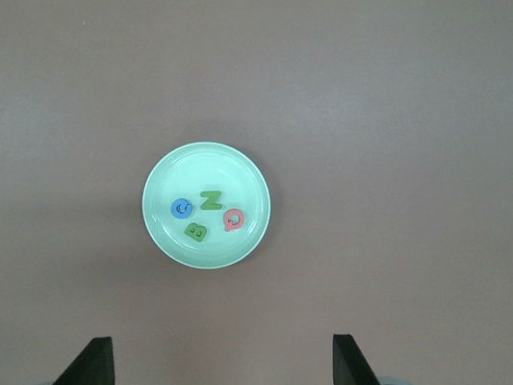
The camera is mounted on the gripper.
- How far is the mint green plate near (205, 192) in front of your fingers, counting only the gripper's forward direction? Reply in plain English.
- Roughly 43.6 centimeters ahead of the tips.
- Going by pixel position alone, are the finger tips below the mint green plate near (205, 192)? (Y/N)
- Y.
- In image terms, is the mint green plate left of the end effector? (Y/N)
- Y
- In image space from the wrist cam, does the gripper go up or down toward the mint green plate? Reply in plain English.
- Direction: up.
